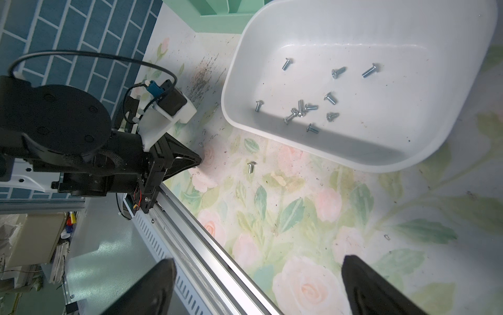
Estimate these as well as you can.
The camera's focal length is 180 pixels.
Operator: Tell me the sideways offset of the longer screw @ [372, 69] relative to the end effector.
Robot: Right 14.4 centimeters
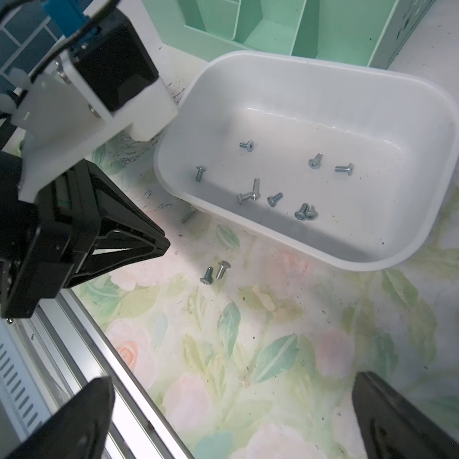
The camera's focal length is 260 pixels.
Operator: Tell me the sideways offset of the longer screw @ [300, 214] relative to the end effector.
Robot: Right 7.6 centimeters
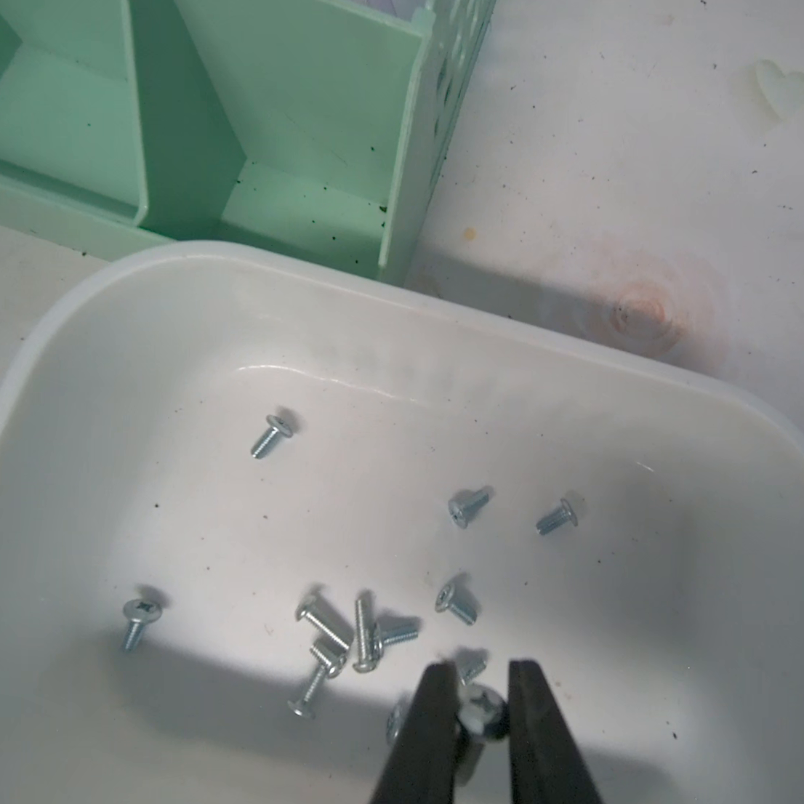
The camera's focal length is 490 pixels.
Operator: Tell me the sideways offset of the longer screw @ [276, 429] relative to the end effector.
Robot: Left 7.9 centimeters
